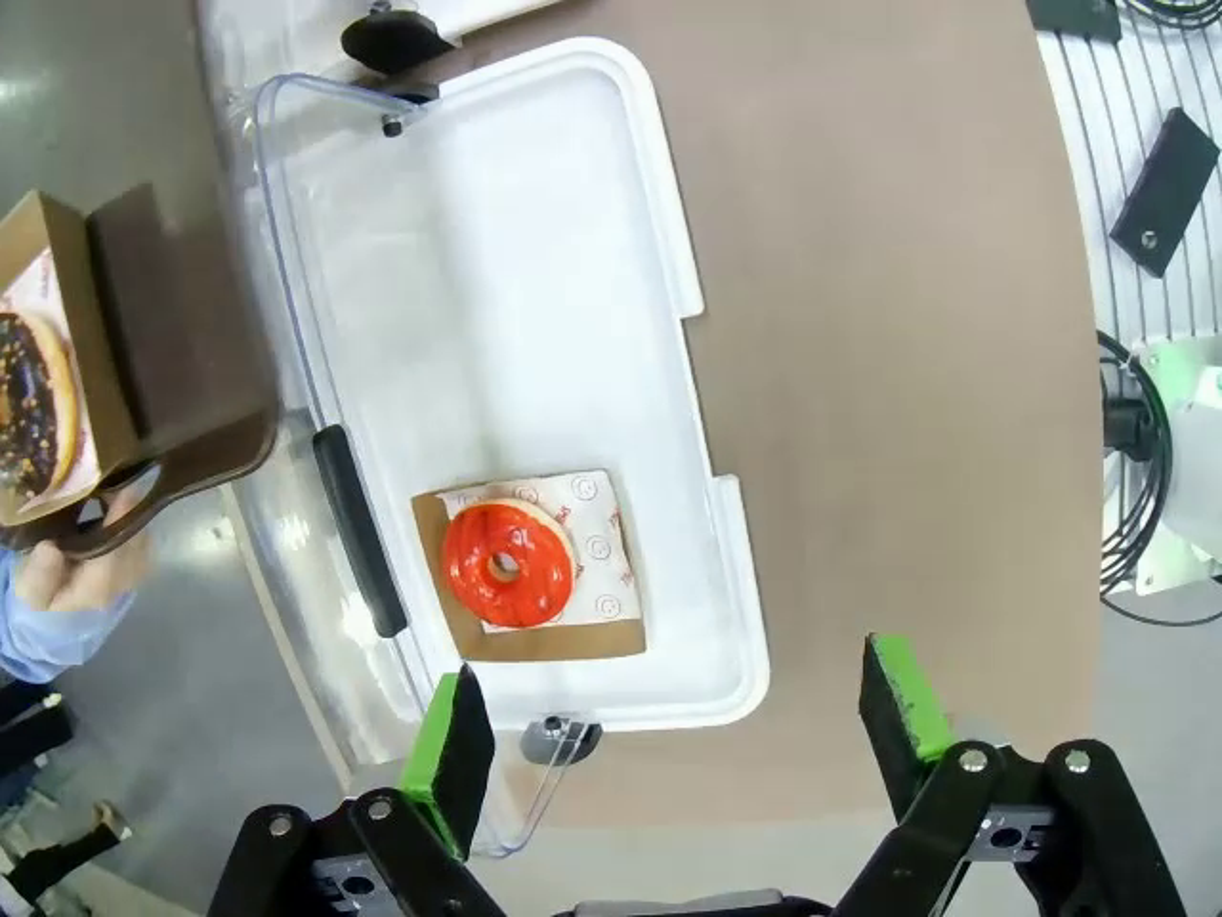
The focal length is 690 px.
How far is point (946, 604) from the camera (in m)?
0.426
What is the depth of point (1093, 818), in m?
0.069
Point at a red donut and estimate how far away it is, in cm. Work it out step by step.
Location: (506, 554)
Endpoints: (443, 563), (573, 563)
Apparent size = 573 - 443 = 130 px
Real size ≈ 8.5 cm
Depth = focal length · real size / apparent size = 690 · 8.5 / 130 = 45.1 cm
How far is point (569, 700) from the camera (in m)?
0.474
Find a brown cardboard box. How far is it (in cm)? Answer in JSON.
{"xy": [617, 639], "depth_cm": 45.1}
